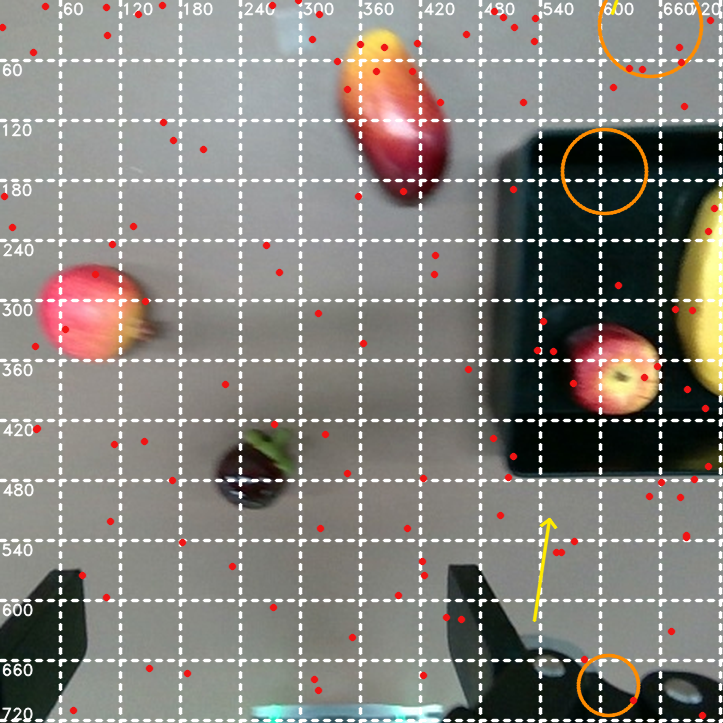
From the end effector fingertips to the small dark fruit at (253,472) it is fourteen inches.
